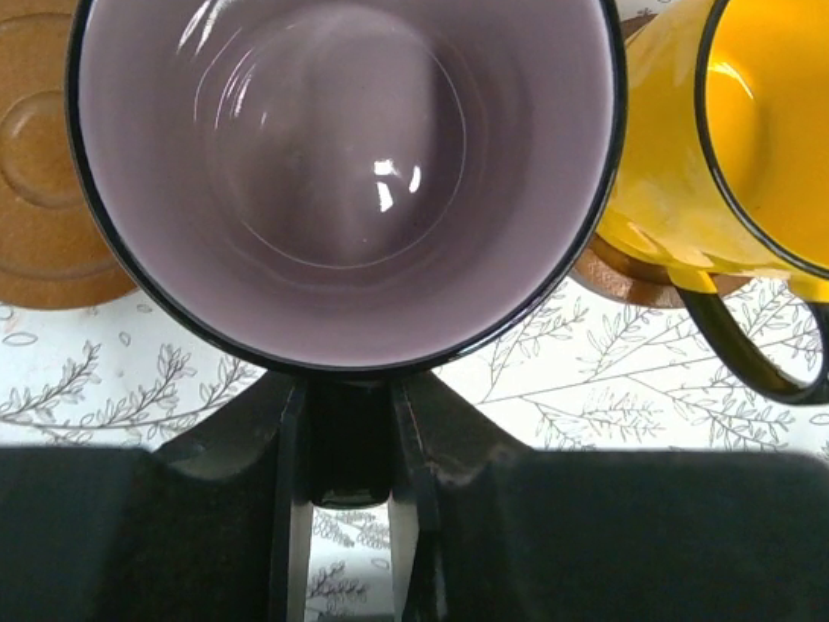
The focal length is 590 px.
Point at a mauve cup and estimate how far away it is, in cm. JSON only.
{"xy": [347, 101], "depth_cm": 12.6}
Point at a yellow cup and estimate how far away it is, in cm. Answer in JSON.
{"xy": [765, 35], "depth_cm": 18.8}
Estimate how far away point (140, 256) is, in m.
0.095
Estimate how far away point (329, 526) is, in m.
0.220
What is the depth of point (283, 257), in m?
0.130
